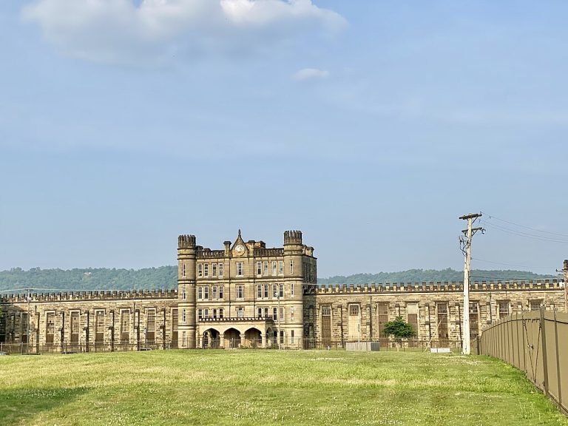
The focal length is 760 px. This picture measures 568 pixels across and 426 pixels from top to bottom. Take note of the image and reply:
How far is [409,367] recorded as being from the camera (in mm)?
39188

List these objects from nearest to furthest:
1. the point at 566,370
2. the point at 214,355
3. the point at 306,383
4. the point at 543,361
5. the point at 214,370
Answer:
the point at 566,370
the point at 543,361
the point at 306,383
the point at 214,370
the point at 214,355

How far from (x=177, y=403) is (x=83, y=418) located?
3493mm

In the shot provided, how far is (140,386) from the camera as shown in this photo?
3156cm

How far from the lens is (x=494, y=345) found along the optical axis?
1973 inches

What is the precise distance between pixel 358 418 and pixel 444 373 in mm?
13324

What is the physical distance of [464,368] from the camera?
3769cm

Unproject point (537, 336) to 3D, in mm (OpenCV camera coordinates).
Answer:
(8817, 4312, 26609)

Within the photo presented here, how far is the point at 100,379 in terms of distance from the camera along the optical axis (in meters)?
35.7

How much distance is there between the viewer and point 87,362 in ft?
160

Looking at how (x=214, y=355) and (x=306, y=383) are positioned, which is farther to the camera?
(x=214, y=355)

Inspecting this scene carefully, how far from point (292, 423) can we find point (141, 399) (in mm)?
7790

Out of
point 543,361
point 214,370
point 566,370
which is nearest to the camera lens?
point 566,370

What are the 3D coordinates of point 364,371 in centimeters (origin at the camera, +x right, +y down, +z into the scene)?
(385, 761, 3669)

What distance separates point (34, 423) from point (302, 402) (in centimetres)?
855

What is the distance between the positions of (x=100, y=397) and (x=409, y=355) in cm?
3109

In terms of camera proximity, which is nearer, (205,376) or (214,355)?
(205,376)

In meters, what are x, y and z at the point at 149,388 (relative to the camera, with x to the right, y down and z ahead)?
(-5.40, 7.03, 30.58)

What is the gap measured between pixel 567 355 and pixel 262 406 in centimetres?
977

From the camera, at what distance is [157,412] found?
24.4m

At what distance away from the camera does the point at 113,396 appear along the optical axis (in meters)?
28.5

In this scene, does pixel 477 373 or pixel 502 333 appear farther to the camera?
pixel 502 333

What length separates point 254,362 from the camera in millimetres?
44469
